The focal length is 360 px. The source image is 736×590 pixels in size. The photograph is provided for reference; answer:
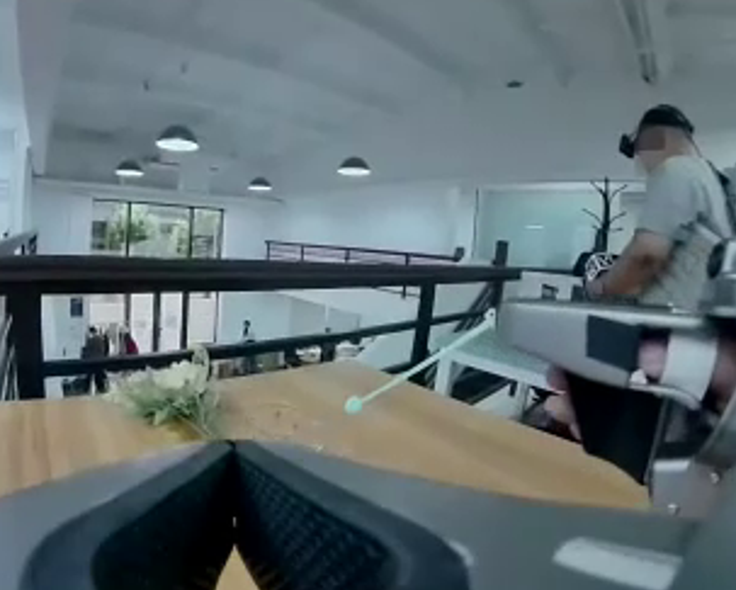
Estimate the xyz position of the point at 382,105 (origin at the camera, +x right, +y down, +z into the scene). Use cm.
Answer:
(37.6, -310.7, 579.3)

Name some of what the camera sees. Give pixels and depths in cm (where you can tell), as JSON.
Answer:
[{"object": "thin pale stick", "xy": [421, 367]}, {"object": "person", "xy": [669, 224]}, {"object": "black railing", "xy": [197, 282], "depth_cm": 81.4}]

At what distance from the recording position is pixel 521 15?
3.450 meters

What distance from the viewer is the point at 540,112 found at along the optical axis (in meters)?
5.108

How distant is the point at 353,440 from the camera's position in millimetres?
659

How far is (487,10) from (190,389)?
4548 mm

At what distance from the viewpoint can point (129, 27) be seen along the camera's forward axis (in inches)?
114.56

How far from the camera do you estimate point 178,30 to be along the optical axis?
3.187 metres

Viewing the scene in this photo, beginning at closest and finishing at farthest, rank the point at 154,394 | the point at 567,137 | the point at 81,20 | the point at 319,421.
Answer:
the point at 154,394 → the point at 319,421 → the point at 81,20 → the point at 567,137

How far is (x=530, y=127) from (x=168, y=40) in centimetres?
510.7

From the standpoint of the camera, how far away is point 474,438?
2.415ft

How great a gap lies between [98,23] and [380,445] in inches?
188.37

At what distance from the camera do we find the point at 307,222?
7473 millimetres

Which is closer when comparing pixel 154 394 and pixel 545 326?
pixel 545 326

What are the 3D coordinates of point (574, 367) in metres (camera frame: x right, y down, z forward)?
(0.093, 0.032, 0.166)

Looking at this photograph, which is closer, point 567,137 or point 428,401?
point 428,401

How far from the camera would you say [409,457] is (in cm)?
63.3

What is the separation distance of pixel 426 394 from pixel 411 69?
5.037 metres
